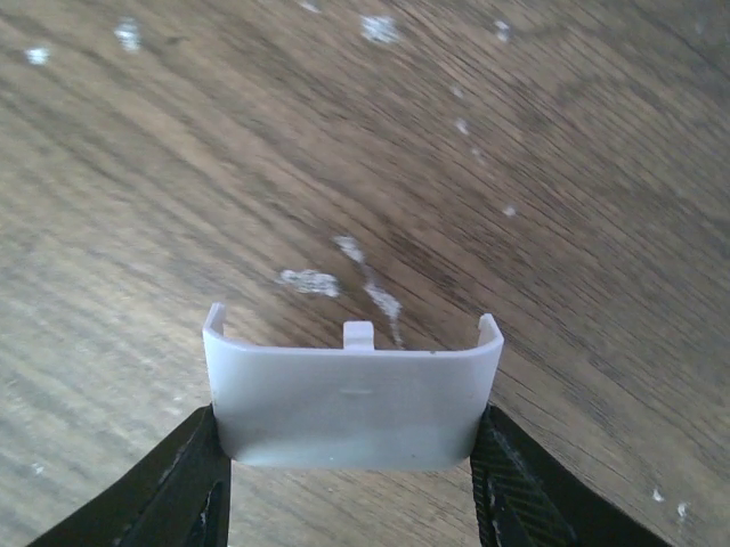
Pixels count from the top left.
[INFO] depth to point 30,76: 0.112 meters
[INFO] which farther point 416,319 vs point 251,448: Point 416,319
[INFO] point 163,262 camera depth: 0.119 meters
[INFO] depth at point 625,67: 0.113 meters
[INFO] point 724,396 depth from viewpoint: 0.125 meters
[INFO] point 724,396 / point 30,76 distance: 0.206 meters
